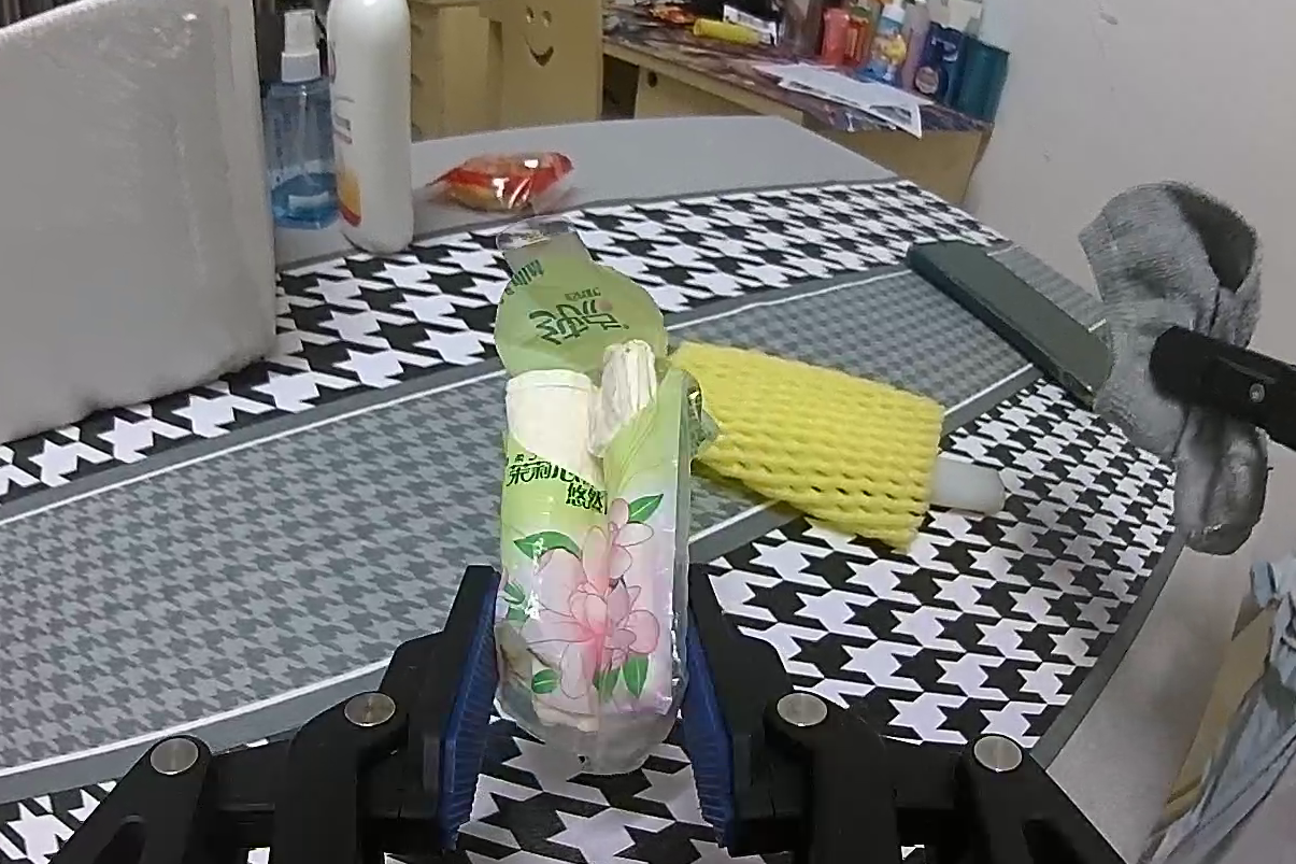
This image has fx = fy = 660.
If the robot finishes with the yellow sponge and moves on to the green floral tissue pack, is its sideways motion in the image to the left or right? Left
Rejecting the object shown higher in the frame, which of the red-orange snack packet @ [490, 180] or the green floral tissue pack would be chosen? The green floral tissue pack
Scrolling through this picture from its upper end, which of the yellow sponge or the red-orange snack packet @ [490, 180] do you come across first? The red-orange snack packet
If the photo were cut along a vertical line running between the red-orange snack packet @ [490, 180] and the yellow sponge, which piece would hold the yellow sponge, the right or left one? Right
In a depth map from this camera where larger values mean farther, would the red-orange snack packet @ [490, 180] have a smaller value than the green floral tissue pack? No
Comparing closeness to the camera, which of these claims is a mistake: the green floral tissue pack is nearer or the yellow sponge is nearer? The yellow sponge is nearer
